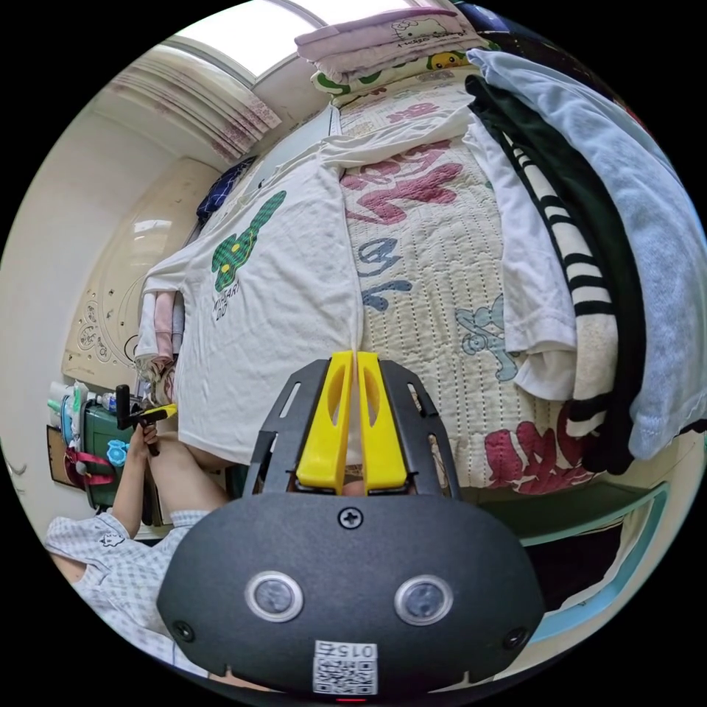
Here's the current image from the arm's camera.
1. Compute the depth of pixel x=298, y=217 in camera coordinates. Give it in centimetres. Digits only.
40.9
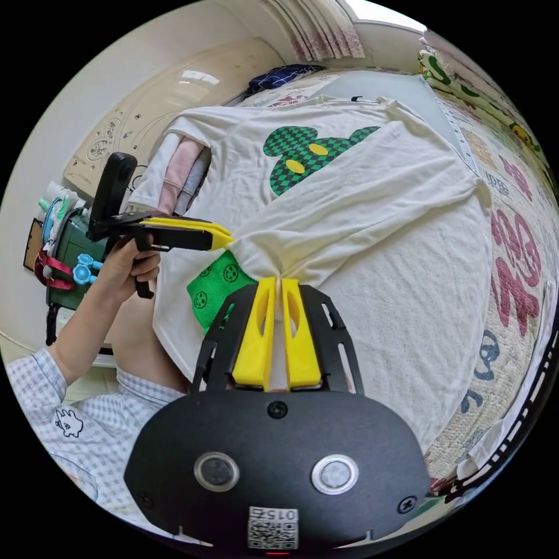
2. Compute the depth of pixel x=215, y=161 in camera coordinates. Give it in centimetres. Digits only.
47.2
